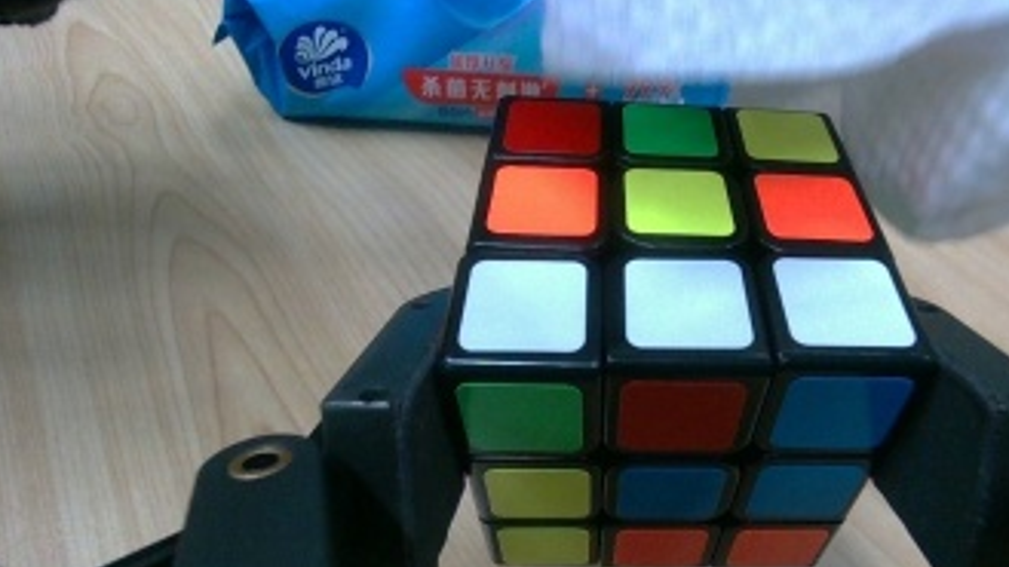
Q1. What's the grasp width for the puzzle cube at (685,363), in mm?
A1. I'd estimate 54 mm.

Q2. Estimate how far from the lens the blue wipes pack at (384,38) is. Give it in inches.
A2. About 9.9 in.

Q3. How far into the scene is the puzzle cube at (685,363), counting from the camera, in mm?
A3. Roughly 74 mm.

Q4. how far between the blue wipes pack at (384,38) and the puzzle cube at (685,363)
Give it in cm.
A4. That's roughly 22.7 cm.

